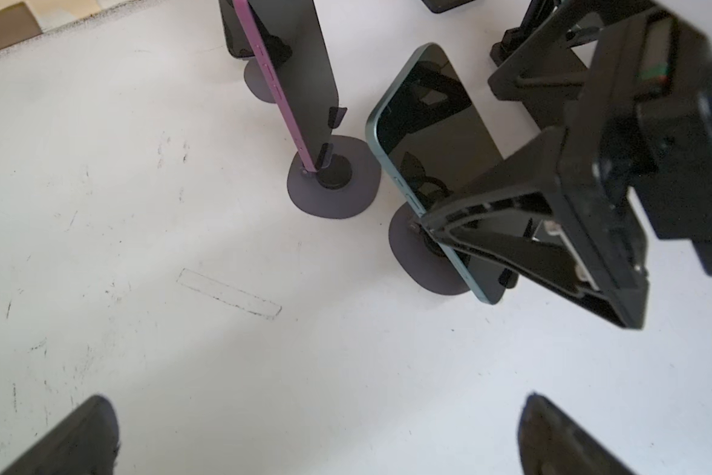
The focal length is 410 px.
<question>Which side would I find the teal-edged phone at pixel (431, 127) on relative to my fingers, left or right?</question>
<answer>right</answer>
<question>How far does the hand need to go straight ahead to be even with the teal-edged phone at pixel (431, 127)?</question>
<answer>145 mm</answer>
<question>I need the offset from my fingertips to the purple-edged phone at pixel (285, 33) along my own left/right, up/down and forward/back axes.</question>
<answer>16 mm left, 58 mm up, 181 mm forward</answer>
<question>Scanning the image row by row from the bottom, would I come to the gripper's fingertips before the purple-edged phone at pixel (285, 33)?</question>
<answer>yes</answer>
